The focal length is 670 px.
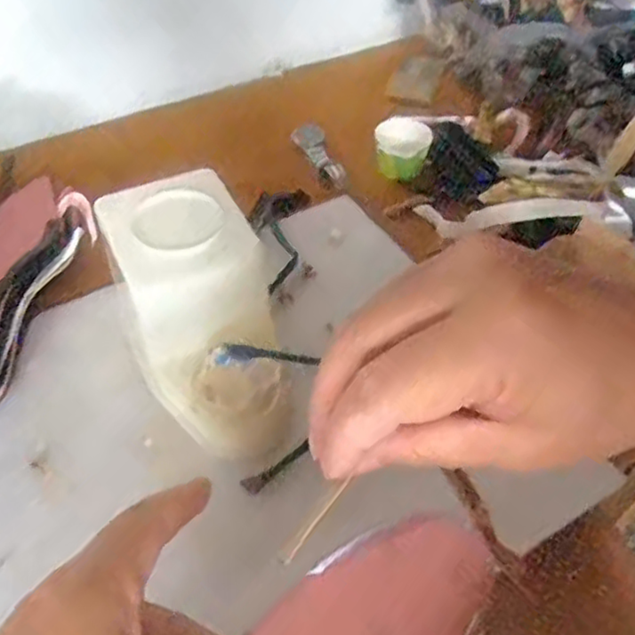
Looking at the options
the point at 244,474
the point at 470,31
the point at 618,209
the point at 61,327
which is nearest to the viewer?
the point at 244,474

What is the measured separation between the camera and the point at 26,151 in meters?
0.732

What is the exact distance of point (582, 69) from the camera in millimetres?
687

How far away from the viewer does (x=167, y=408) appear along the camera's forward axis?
50.9 cm

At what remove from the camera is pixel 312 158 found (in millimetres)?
737

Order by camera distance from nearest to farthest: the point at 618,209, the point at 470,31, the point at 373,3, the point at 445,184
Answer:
1. the point at 618,209
2. the point at 445,184
3. the point at 470,31
4. the point at 373,3

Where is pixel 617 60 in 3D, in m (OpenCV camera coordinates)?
(0.324, -0.278, 0.722)

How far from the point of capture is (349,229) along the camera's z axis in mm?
636

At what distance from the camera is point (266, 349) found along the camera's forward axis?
0.488 metres

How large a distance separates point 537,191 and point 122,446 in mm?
432

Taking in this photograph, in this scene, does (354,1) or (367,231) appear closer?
(367,231)

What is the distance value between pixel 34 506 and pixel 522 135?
2.062ft

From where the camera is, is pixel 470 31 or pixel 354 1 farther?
pixel 354 1

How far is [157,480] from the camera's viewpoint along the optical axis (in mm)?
482

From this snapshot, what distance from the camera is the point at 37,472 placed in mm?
479

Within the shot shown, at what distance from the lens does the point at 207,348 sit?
1.568ft

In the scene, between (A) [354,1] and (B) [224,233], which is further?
(A) [354,1]

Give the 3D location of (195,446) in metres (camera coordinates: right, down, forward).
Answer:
(-0.090, 0.095, 0.493)

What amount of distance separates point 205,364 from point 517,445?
295mm

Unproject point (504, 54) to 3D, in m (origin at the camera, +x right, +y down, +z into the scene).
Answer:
(0.217, -0.305, 0.775)

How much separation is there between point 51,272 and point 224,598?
0.332 metres

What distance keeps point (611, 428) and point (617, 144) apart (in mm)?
532

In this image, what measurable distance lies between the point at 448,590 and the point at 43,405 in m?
0.358
